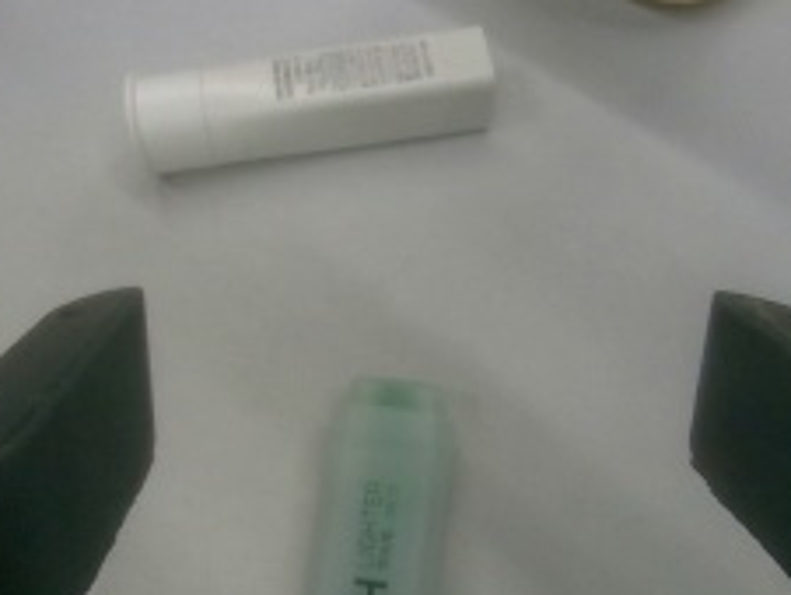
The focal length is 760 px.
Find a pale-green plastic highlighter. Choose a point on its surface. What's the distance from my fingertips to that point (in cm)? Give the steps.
Where the fingertips would meet: at (412, 324), depth ≈ 11.2 cm
Pale-green plastic highlighter: at (372, 558), depth ≈ 13.9 cm
Ahead = object depth - fingertip depth = 13.9 - 11.2 = 2.7 cm
Right of the fingertips ≈ -0.5 cm
Down from the fingertips ≈ 4.4 cm
Straight-line distance = sqrt(ahead^2 + right^2 + down^2) = sqrt(2.7^2 + (-0.5)^2 + 4.4^2) = 5.2 cm
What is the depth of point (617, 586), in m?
0.147
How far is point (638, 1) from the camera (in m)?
0.212
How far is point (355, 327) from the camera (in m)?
0.176
